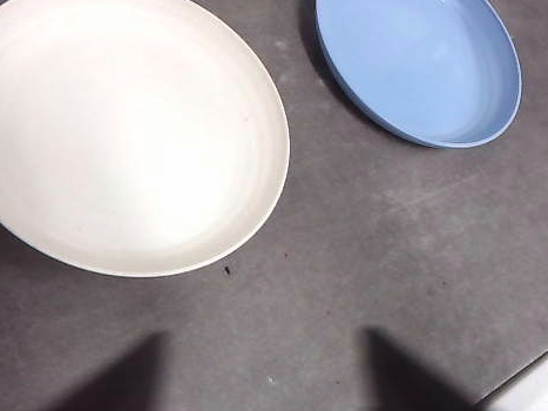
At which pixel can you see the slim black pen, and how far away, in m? There isn't a slim black pen in this view.
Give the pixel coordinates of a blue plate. x=419, y=42
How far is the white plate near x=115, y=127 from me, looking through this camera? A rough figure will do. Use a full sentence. The scene depth at the white plate near x=115, y=127 is 0.34 m.
